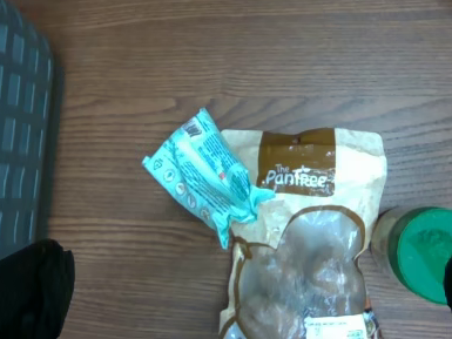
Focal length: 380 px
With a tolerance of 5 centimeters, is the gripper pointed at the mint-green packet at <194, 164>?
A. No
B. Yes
A. No
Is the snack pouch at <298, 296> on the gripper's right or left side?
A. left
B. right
B. right
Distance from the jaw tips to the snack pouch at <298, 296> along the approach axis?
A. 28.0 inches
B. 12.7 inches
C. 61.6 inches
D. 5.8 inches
D. 5.8 inches
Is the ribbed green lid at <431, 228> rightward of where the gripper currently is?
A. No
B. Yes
B. Yes
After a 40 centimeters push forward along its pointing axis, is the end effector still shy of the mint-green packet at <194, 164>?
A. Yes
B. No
B. No
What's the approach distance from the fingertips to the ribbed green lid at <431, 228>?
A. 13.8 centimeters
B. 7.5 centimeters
A. 13.8 centimeters
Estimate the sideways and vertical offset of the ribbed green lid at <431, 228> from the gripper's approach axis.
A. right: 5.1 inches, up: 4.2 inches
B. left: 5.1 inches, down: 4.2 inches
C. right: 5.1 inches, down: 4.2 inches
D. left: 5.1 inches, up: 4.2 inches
C. right: 5.1 inches, down: 4.2 inches
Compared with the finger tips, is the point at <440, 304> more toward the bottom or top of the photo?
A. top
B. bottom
B. bottom
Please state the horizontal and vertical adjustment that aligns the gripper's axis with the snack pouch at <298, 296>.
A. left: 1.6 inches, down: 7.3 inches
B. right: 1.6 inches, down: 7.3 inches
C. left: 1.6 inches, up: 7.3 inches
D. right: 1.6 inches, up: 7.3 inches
B. right: 1.6 inches, down: 7.3 inches
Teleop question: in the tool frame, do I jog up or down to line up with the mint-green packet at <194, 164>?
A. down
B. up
A. down
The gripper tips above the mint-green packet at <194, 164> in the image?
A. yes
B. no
B. no
